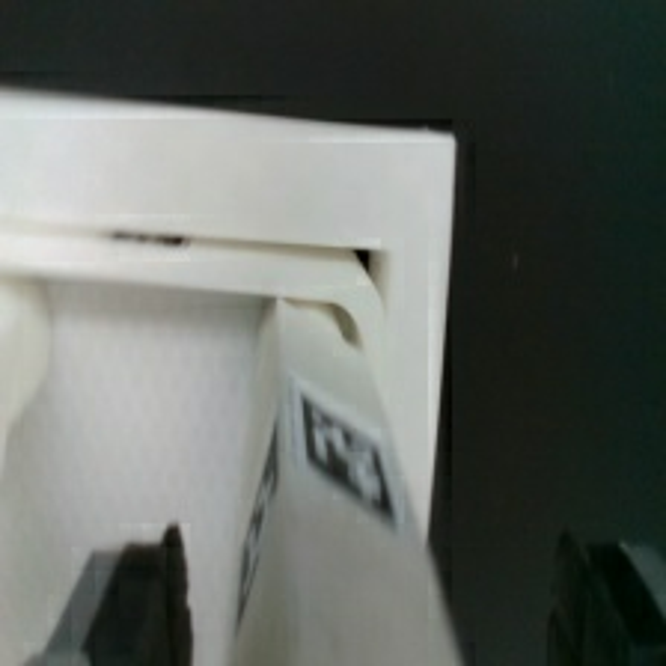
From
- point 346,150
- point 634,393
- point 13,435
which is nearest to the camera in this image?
point 346,150

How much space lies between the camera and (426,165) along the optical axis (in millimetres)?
149

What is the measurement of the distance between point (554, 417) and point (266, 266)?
134mm

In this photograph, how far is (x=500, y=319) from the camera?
0.631ft

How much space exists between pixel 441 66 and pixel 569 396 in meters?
0.10

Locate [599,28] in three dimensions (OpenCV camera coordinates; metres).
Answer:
(0.100, -0.064, 0.180)

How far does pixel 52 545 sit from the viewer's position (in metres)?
0.18

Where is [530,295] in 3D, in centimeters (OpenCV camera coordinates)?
(7.9, -0.7, 19.3)

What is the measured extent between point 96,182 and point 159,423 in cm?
5.9

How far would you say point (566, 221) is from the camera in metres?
0.19

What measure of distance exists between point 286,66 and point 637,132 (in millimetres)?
141

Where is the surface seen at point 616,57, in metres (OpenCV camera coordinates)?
(0.109, -0.059, 0.183)

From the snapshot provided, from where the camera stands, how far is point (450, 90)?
17.5cm

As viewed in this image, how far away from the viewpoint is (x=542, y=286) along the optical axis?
0.19 m

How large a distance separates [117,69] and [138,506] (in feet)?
0.29

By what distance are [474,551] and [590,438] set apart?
0.06 meters

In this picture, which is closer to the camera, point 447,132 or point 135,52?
point 135,52

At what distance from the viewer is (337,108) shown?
169mm

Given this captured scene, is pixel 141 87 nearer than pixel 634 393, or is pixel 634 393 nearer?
pixel 141 87

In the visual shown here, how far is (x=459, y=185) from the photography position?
0.593 feet

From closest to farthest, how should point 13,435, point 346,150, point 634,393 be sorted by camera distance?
point 346,150
point 13,435
point 634,393

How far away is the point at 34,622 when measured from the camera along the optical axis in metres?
0.18

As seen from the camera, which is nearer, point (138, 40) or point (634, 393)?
point (138, 40)
